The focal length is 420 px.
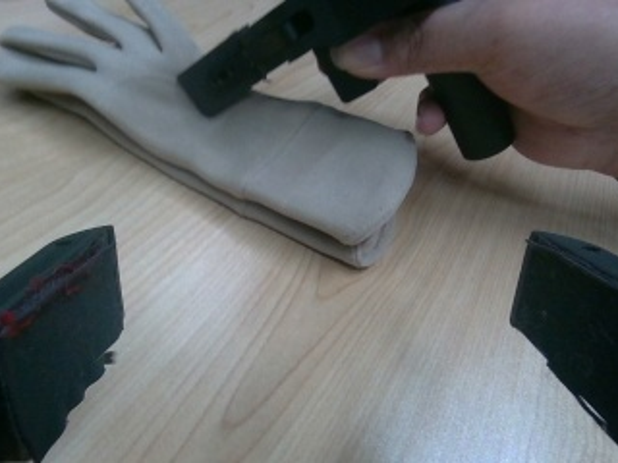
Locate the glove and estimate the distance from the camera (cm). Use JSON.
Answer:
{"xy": [304, 164], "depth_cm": 18.3}

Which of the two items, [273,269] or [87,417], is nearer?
[87,417]

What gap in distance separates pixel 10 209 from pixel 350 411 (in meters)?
0.161

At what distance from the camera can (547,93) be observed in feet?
0.521

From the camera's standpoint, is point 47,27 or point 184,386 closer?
point 184,386

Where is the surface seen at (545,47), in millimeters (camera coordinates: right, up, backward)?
(80, 63, -148)

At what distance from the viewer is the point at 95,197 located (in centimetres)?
18.4

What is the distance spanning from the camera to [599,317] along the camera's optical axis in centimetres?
7.4

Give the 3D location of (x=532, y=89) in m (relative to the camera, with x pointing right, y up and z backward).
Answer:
(0.082, 0.052, -0.160)

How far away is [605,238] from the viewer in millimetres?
215

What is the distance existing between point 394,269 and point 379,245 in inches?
0.46

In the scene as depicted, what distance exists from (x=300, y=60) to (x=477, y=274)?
0.698 ft

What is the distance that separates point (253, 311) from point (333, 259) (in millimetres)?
43

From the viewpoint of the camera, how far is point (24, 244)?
0.159m

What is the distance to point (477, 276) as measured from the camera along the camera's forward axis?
184mm

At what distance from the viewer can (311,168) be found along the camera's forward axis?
181 millimetres

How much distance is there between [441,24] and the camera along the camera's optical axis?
15.2 centimetres

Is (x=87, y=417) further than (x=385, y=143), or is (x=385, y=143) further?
(x=385, y=143)
